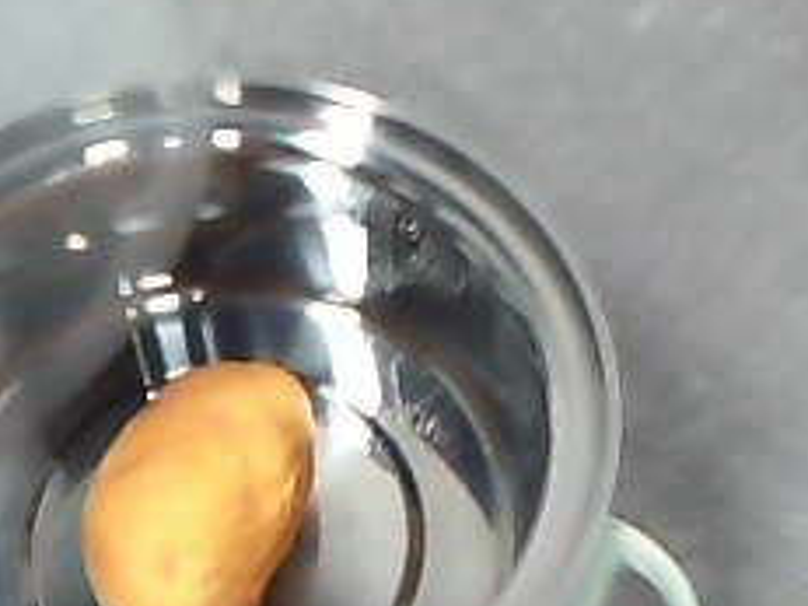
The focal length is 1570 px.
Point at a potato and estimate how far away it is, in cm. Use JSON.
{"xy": [197, 506], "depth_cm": 46.0}
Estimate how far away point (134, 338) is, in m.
0.54
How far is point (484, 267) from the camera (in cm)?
48.1
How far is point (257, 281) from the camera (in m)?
0.53
